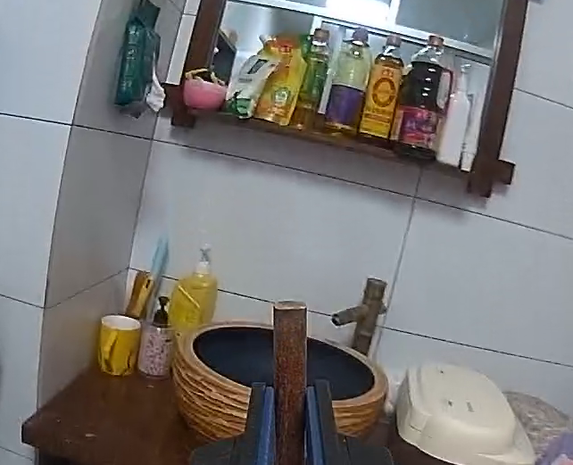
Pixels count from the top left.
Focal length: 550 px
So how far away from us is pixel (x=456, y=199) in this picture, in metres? 1.164m
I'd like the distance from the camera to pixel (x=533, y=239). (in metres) 1.161m
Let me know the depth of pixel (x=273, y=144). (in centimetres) 117.7cm
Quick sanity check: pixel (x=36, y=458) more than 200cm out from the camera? no
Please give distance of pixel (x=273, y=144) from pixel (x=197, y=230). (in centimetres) 25.3cm
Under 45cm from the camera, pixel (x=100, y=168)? no
